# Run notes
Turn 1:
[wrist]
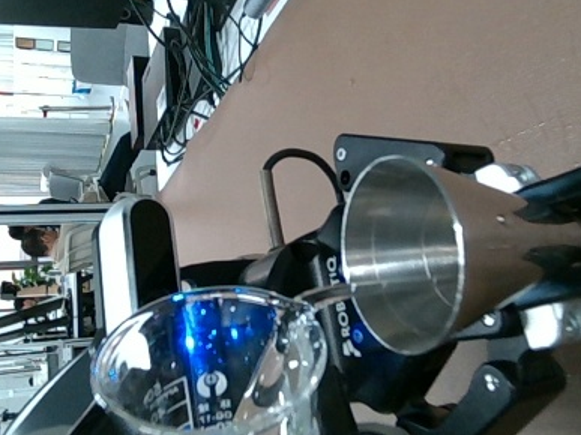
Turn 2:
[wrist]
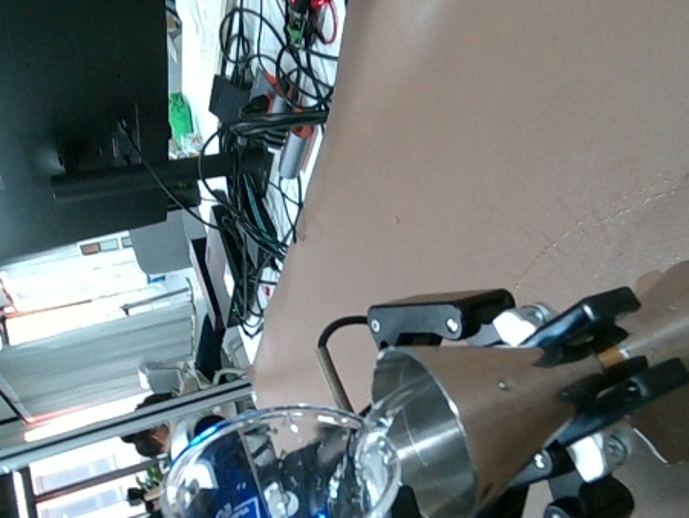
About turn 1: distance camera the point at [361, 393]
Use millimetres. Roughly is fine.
240 mm
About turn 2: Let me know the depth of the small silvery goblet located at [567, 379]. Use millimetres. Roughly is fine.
166 mm
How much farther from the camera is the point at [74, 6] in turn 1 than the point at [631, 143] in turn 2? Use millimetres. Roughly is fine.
692 mm
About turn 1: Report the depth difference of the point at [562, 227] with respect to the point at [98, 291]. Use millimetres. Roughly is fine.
-99 mm
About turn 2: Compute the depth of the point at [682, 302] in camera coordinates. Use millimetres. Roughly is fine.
187 mm
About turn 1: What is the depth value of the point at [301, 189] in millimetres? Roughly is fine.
700 mm
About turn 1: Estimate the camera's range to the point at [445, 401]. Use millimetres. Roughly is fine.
469 mm
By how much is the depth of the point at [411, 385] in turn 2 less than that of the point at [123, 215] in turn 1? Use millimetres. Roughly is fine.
81 mm
